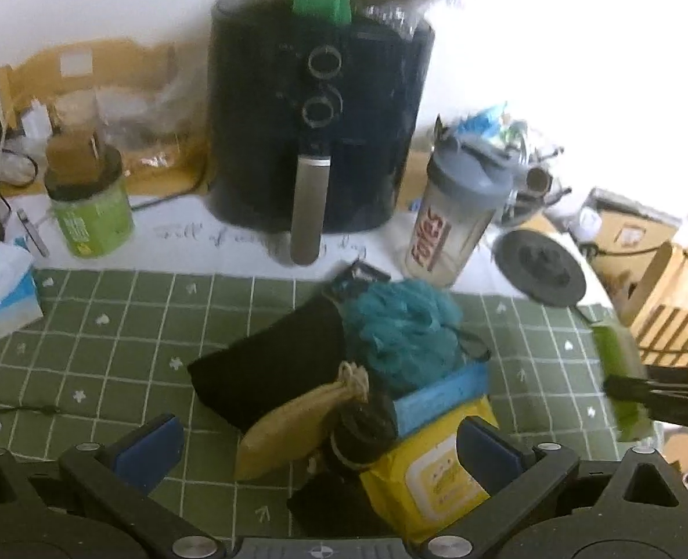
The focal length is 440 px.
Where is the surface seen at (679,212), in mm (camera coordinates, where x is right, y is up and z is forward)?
(911, 205, 901)

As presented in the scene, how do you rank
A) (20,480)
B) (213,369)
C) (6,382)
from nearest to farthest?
(20,480)
(213,369)
(6,382)

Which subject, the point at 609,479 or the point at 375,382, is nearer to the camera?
the point at 609,479

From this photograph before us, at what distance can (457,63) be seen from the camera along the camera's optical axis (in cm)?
68.9

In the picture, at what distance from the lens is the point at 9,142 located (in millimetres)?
511

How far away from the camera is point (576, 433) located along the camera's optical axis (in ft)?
1.33

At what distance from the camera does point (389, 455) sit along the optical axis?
0.32m

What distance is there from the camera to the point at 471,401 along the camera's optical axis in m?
0.36

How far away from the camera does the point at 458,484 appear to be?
1.035 ft

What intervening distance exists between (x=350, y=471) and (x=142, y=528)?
29.4 cm

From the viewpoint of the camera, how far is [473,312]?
1.625ft

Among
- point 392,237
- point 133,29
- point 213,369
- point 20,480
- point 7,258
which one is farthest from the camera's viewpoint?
point 133,29

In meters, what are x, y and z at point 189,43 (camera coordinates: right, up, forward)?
(-0.258, 0.414, 0.633)

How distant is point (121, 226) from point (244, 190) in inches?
5.96

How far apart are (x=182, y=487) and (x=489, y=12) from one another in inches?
31.76

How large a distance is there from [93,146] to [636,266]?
1.17 metres

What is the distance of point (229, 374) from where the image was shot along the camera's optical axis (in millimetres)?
298

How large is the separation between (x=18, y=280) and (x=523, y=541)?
489 mm

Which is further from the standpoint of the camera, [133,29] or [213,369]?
[133,29]

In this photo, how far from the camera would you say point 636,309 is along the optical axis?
53.5 cm

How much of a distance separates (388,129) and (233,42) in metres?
0.18

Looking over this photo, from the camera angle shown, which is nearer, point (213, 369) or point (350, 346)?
point (213, 369)

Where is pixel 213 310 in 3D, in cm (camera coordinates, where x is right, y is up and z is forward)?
(-13.6, -3.1, 43.8)
